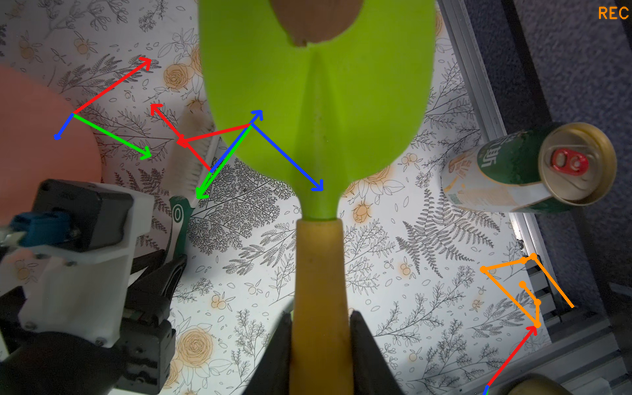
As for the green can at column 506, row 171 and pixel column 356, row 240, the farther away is pixel column 356, row 240.
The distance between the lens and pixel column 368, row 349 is 7.1 centimeters.
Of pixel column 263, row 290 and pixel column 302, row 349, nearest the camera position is pixel column 302, row 349.
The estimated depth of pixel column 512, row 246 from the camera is 26.5 centimeters.
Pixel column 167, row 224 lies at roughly 24.8 centimeters from the camera.
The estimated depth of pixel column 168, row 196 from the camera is 24.8 centimeters.
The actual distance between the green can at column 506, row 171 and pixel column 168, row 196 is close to 32.4 centimeters.
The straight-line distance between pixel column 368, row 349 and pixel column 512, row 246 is 28.9 centimeters.
